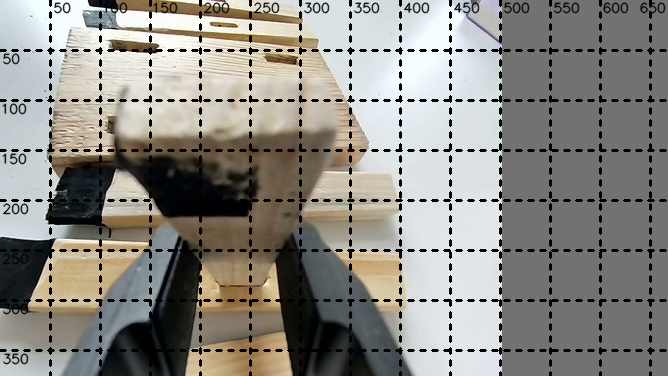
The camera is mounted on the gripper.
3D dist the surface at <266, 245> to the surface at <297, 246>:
0.009 metres
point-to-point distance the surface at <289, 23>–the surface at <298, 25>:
0.017 metres
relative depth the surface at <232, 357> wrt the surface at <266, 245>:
0.041 metres
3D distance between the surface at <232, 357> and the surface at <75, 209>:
0.110 metres
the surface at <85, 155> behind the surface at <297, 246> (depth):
0.067 metres
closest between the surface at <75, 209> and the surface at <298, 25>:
The surface at <75, 209>
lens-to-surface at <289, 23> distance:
0.267 metres
